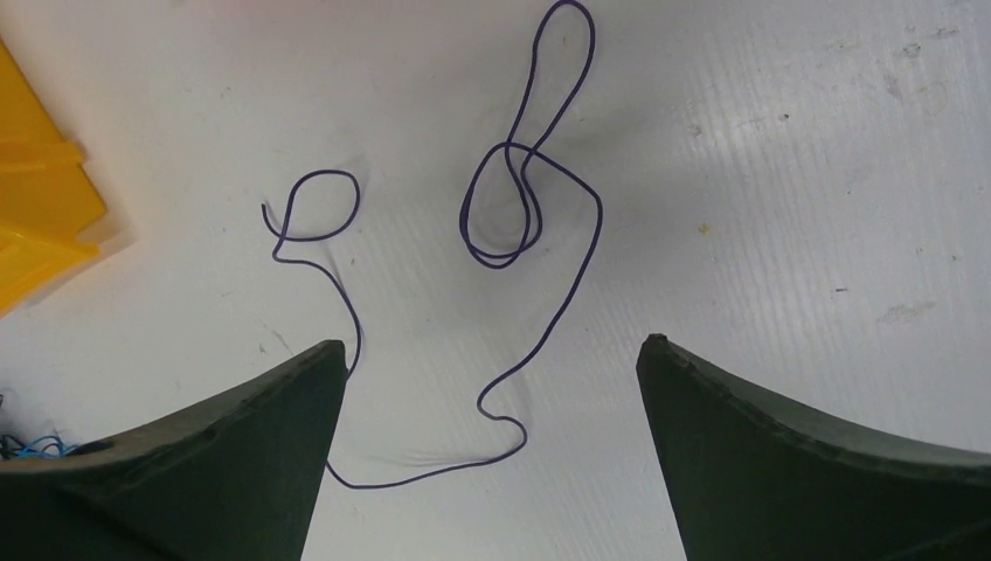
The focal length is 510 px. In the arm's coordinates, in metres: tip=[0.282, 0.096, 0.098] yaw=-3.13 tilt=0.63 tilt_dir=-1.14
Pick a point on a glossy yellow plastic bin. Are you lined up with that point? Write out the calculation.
Glossy yellow plastic bin: pixel (49, 199)
Going straight down, the gripper lands at: (549, 269)
Offset right in the image ≈ -0.255 m
Offset up in the image ≈ 0.028 m
Image right, in the arm's axes = (cos(yaw), sin(yaw)) = (cos(-3.13), sin(-3.13)) = (-1.000, -0.012)
Image up, in the arm's axes = (-sin(yaw), cos(yaw)) = (0.012, -1.000)
Move = offset right × image right + offset up × image up = -0.255 × (-1.000, -0.012) + 0.028 × (0.012, -1.000) = (0.255, -0.025) m
Target = tip + move = (0.282, 0.096) + (0.255, -0.025) = (0.537, 0.071) m
Length of the move = √(0.255² + (-0.025)²) = 0.256 m
Lined up (within 0.02 m)? 0.256 ≥ 0.02, so no
